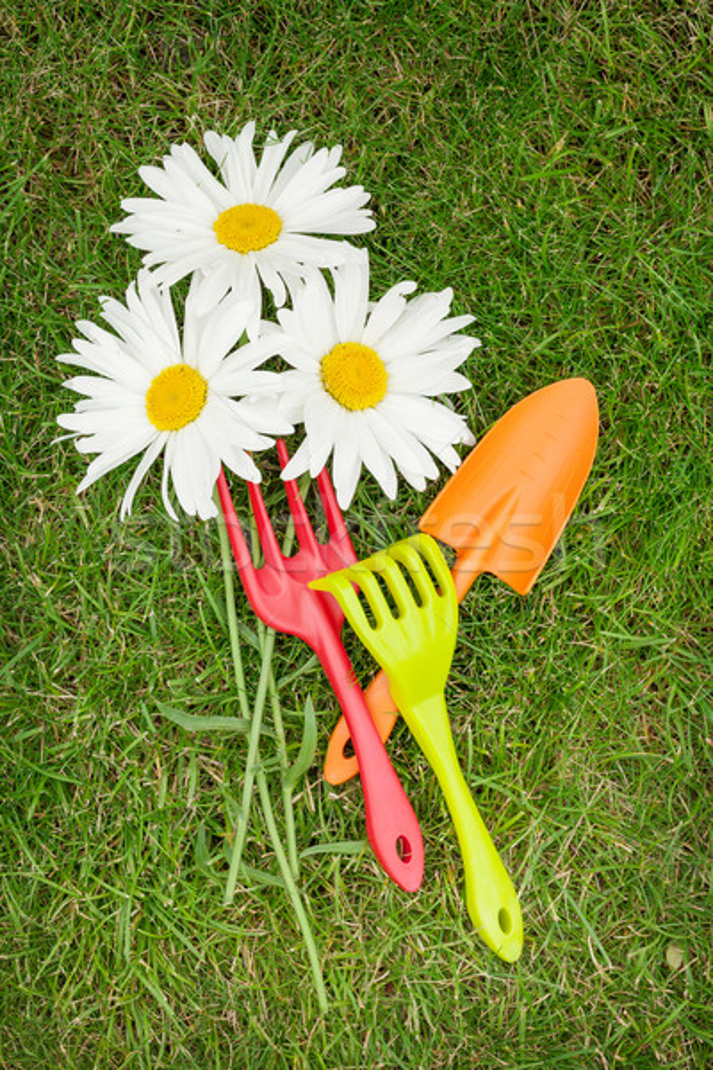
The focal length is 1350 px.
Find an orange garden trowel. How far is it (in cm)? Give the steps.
Location: (499, 514)
Edges: (328, 781), (589, 382)
Size in the image = √((589 − 328)² + (781 − 382)²) = 477 px
Real size ≈ 18.3 cm
Depth = focal length × real size / size in the image = 1350 × 18.3 / 477 = 51.8 cm
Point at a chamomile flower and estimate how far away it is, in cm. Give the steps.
Location: (245, 216)
Edges: (113, 229), (366, 209)
Size in the image = √((366 − 113)² + (229 − 209)²) = 254 px
Real size ≈ 9.1 cm
Depth = focal length × real size / size in the image = 1350 × 9.1 / 254 = 48.4 cm
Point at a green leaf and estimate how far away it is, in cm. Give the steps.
Location: (303, 748)
Edges: (291, 790), (311, 696)
Size in the image = √((311 − 291)² + (790 − 696)²) = 96 px
Real size ≈ 3.5 cm
Depth = focal length × real size / size in the image = 1350 × 3.5 / 96 = 49.2 cm
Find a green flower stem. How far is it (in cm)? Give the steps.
Location: (257, 769)
Edges: (221, 519), (321, 1012)
Size in the image = √((321 − 221)² + (1012 − 519)²) = 503 px
Real size ≈ 18.9 cm
Depth = focal length × real size / size in the image = 1350 × 18.9 / 503 = 50.7 cm
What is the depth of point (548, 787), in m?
0.536
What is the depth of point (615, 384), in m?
0.543
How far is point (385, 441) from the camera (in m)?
0.483
